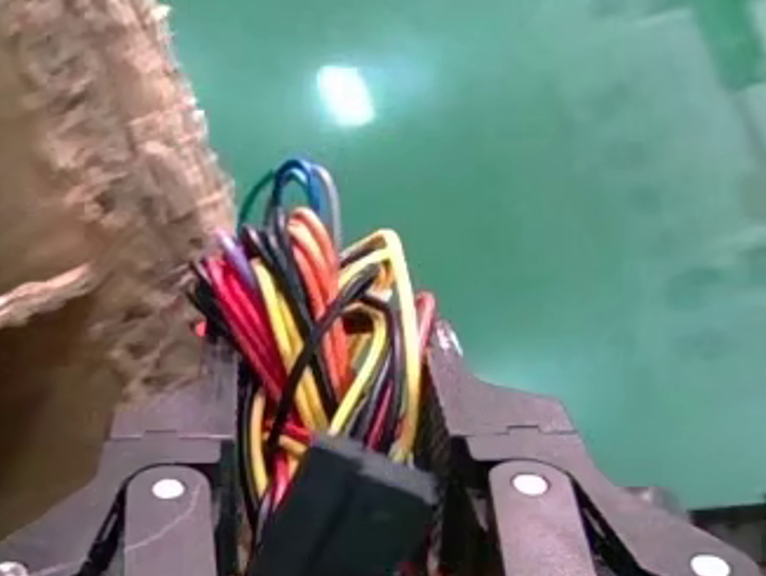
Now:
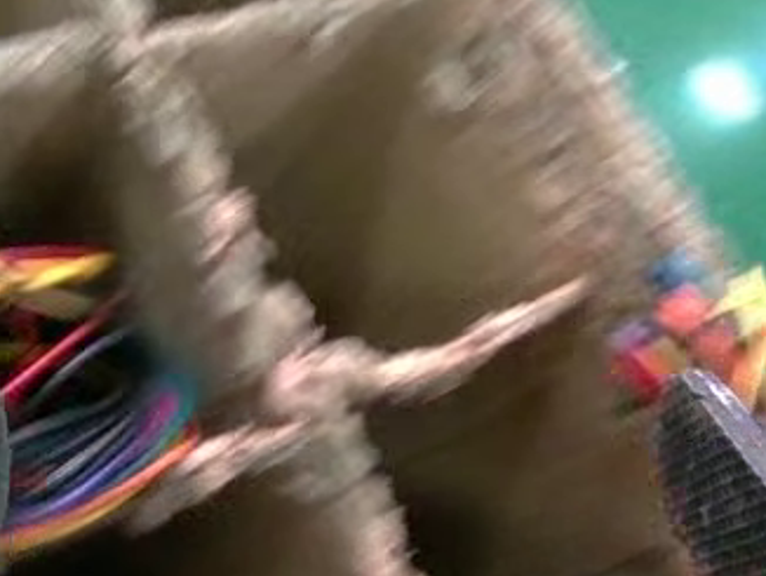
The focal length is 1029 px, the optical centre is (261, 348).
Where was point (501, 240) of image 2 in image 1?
[3, 203]
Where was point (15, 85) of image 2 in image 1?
out of view
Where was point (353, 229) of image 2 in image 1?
out of view
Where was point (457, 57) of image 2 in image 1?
out of view
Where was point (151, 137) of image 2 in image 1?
out of view
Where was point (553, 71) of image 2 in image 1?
out of view
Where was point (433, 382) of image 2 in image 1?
out of view
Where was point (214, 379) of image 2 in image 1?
out of view
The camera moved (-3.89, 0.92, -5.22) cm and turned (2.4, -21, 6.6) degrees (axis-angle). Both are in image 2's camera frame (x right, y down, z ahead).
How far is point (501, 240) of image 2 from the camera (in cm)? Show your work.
In image 1: (3, 203)
Lens distortion: small
Corrected for the turn = (3, 203) rotated by (-2.4, 21, -6.6) degrees = (373, 258)
Parallax in x = 373 - 501 = -128 px
Pixels from centre = 373 - 261 = 112 px
Depth = (focal length · move right - pixels from centre · move ahead) / parallax = (1029 · (-3.89) - 112 · (-5.22)) / (-128) = (-4002.81 - (-584.64)) / (-128) = -3418.17 / (-128) = 26.7 cm
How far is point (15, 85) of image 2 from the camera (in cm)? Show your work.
In image 1: out of view, so can't triangulate
Estimated depth ≈ 20.0 cm
